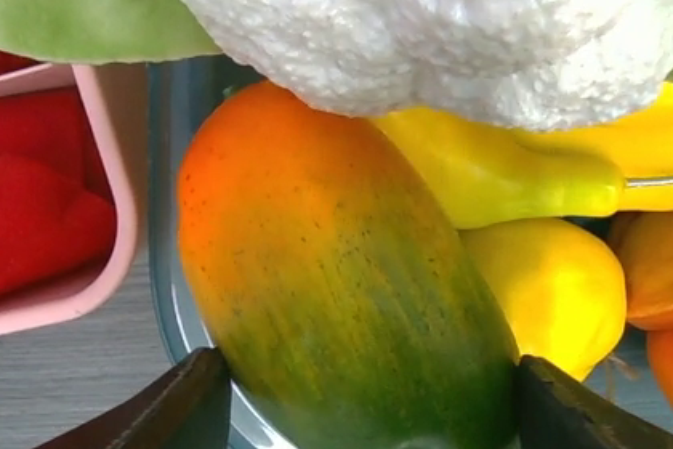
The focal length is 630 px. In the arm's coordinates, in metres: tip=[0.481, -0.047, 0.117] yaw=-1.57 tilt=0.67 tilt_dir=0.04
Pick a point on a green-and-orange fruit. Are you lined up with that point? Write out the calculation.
Green-and-orange fruit: at (340, 321)
Where the gripper would land if it went straight down: (375, 369)
Error right in the picture: about -0.005 m
Error up in the picture: about 0.019 m
Picture right, in the arm's axes = (cos(yaw), sin(yaw)) = (cos(-1.57), sin(-1.57)) = (0.001, -1.000)
Picture up, in the arm's axes = (-sin(yaw), cos(yaw)) = (1.000, 0.001)
Move = error right * picture right + error up * picture up = -0.005 * (0.001, -1.000) + 0.019 * (1.000, 0.001) = (0.019, 0.005) m
Goal = tip + move = (0.481, -0.047) + (0.019, 0.005) = (0.500, -0.042) m
Distance to move = sqrt(0.019^2 + 0.005^2) = 0.01965 m
Lined up (within 0.02 m)? 0.01965 < 0.02, so yes
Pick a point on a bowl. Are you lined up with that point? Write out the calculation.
Bowl: at (169, 273)
Where the gripper would land if it went straight down: (375, 369)
Error right in the picture: about -0.054 m
Error up in the picture: about 0.019 m
Picture right, in the arm's axes = (cos(yaw), sin(yaw)) = (cos(-1.57), sin(-1.57)) = (0.001, -1.000)
Picture up, in the arm's axes = (-sin(yaw), cos(yaw)) = (1.000, 0.001)
Move = error right * picture right + error up * picture up = -0.054 * (0.001, -1.000) + 0.019 * (1.000, 0.001) = (0.019, 0.054) m
Goal = tip + move = (0.481, -0.047) + (0.019, 0.054) = (0.500, 0.007) m
Distance to move = sqrt(0.019^2 + 0.054^2) = 0.057 m
Lined up (within 0.02 m)? 0.057 >= 0.02, so no
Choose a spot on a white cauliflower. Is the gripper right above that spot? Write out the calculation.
White cauliflower: at (516, 0)
Where the gripper would land if it went straight down: (375, 369)
Error right in the picture: about 0.021 m
Error up in the picture: about 0.068 m
Picture right, in the arm's axes = (cos(yaw), sin(yaw)) = (cos(-1.57), sin(-1.57)) = (0.001, -1.000)
Picture up, in the arm's axes = (-sin(yaw), cos(yaw)) = (1.000, 0.001)
Move = error right * picture right + error up * picture up = 0.021 * (0.001, -1.000) + 0.068 * (1.000, 0.001) = (0.068, -0.021) m
Goal = tip + move = (0.481, -0.047) + (0.068, -0.021) = (0.549, -0.068) m
Distance to move = sqrt(0.068^2 + (-0.021)^2) = 0.071 m
Lined up (within 0.02 m)? 0.071 >= 0.02, so no
